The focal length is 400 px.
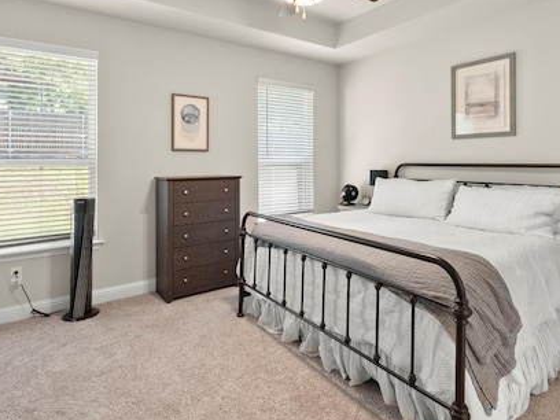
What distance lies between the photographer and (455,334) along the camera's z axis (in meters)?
1.62

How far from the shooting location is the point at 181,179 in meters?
3.62

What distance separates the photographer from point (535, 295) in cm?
208

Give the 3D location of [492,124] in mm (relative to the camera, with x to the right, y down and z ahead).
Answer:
(1939, -785, 3425)

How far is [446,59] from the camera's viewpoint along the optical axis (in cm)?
371

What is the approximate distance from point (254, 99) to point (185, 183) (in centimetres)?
136

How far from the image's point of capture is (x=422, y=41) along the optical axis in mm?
3939

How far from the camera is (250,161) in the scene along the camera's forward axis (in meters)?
4.45

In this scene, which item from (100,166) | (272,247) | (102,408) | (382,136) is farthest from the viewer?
(382,136)

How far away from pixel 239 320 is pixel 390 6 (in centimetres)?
318

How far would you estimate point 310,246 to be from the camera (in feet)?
8.14

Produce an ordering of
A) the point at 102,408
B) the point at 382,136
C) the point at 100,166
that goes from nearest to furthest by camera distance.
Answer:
1. the point at 102,408
2. the point at 100,166
3. the point at 382,136

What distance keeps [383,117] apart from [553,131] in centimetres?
182

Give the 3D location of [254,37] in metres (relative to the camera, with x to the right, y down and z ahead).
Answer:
(-0.25, -1.77, 3.95)

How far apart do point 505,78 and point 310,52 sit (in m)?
2.13

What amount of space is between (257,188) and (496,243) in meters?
2.72

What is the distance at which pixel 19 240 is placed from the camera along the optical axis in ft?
11.0

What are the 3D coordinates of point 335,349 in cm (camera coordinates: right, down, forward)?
(33, 81, 237)

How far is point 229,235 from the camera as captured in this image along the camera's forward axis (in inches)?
156

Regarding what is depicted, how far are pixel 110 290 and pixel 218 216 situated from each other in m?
1.15

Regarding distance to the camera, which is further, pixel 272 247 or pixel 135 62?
pixel 135 62
